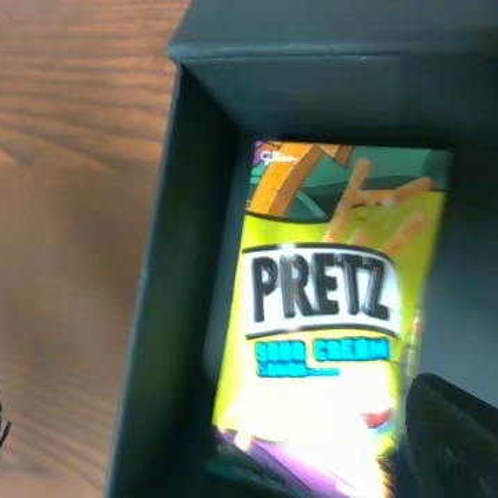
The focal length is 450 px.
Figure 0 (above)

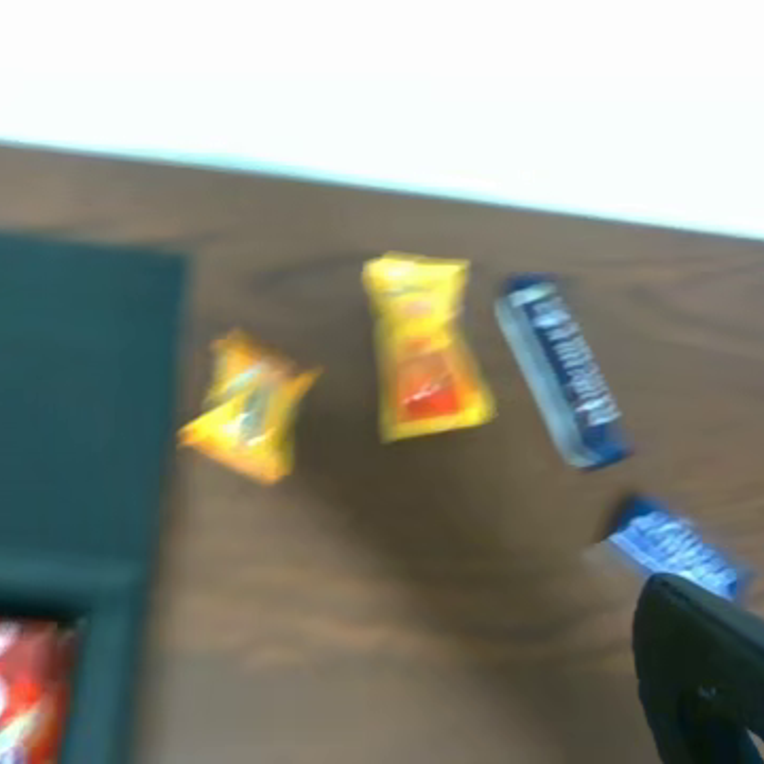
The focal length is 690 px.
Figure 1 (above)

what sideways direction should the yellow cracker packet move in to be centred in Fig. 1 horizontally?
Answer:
right
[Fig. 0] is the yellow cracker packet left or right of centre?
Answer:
right
